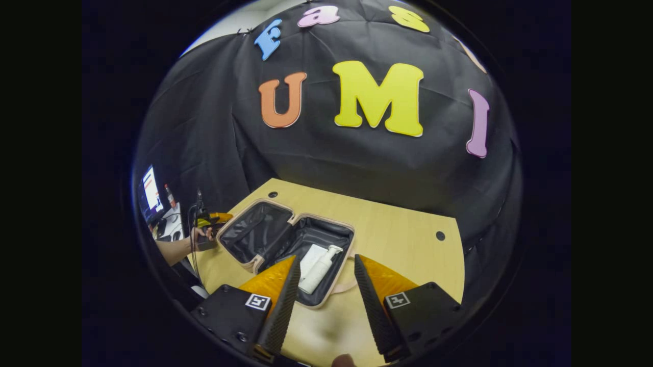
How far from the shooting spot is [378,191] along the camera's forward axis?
76.7 cm

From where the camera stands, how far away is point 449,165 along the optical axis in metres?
0.525

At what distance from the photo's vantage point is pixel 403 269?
0.464m

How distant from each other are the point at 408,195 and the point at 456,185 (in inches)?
9.65

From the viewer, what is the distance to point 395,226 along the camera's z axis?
636mm

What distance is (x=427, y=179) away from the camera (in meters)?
0.614

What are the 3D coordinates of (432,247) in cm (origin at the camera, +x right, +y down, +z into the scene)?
(41.5, 21.0, 51.2)

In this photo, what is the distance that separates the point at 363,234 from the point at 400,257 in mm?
176

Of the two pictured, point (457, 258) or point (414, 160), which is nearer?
point (457, 258)

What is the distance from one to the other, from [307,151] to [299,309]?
2.369 ft

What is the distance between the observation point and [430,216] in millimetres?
654

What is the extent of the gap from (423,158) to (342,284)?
595 millimetres

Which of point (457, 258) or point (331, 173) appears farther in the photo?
point (331, 173)

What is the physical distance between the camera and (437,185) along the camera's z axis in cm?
60.7

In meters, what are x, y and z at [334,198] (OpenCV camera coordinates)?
(0.060, -0.008, 0.821)

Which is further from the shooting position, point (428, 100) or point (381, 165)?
point (381, 165)

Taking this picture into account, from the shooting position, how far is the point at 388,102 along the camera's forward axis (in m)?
0.499

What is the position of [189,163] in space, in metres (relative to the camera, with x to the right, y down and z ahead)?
(-0.759, -0.228, 0.704)

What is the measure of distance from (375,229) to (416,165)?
343 millimetres

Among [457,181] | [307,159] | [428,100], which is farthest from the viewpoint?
[307,159]

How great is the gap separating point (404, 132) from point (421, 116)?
10.2 cm

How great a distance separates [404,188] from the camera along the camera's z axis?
0.695 m

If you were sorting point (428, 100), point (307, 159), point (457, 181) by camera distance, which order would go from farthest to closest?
point (307, 159), point (457, 181), point (428, 100)
